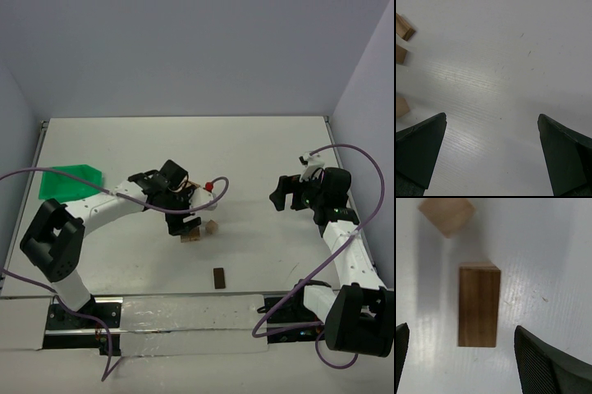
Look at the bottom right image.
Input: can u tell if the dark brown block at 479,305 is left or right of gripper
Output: right
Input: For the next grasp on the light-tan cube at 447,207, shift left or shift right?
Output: left
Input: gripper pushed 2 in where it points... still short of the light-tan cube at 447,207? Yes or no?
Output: yes
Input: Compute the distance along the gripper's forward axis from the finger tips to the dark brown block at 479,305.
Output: approx. 1.9 cm
